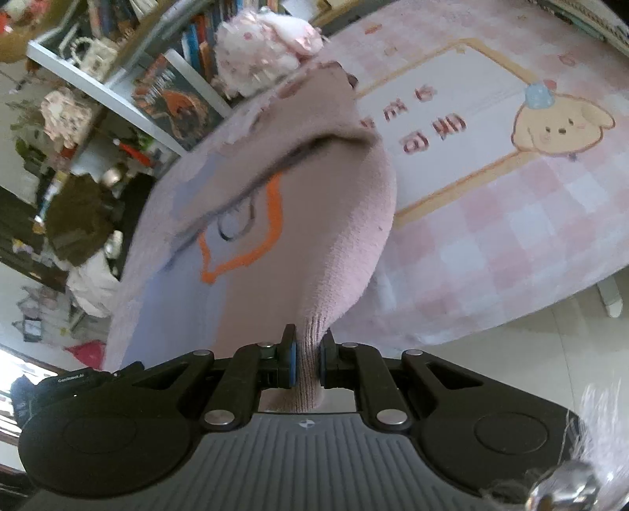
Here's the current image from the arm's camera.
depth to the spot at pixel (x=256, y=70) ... 19.1 inches.
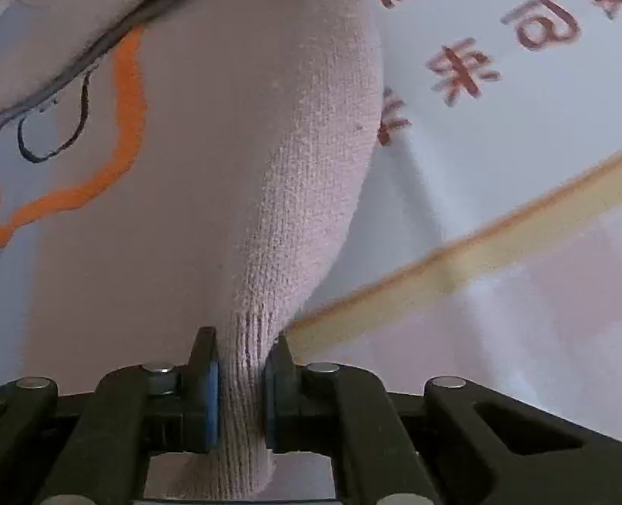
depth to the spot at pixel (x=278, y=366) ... 4.2 inches.
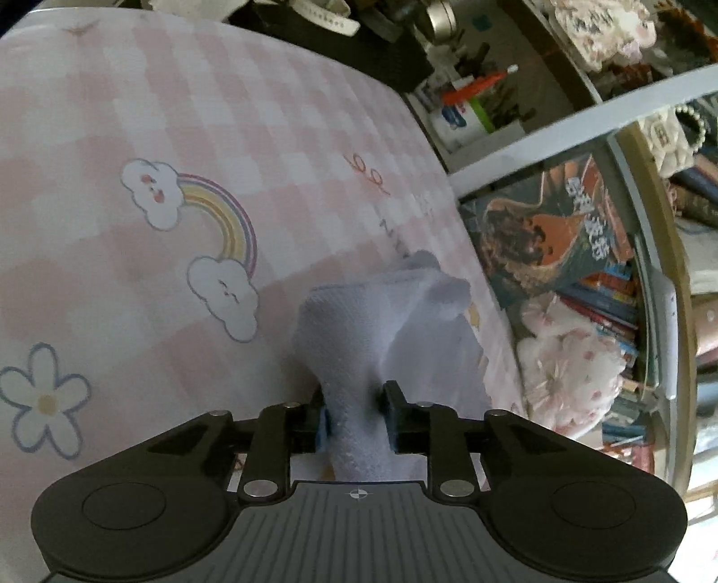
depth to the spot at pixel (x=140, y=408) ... 3.9 inches.
